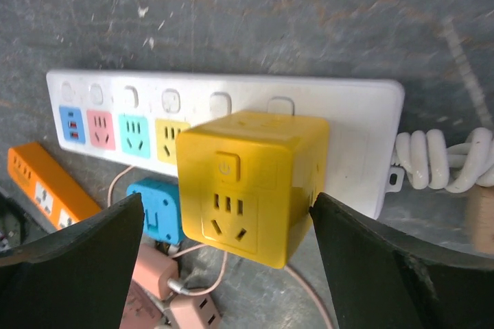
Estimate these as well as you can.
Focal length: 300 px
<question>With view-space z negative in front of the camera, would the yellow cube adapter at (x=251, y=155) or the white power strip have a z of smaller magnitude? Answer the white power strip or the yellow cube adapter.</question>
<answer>the yellow cube adapter</answer>
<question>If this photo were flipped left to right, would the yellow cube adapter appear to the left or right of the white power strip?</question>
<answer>left</answer>
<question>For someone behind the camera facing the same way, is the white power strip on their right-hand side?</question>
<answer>no</answer>
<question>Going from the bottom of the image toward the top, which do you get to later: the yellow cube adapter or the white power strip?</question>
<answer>the white power strip</answer>
